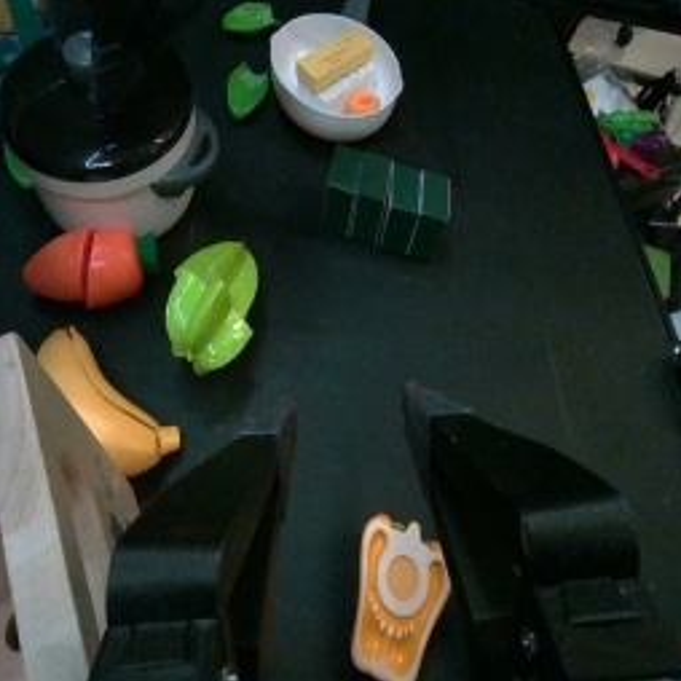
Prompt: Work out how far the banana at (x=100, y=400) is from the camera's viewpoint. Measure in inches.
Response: About 8.6 inches from the camera.

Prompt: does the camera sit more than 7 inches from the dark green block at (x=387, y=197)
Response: Yes

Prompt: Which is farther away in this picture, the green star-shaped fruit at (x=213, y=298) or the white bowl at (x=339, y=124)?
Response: The white bowl, it's more distant.

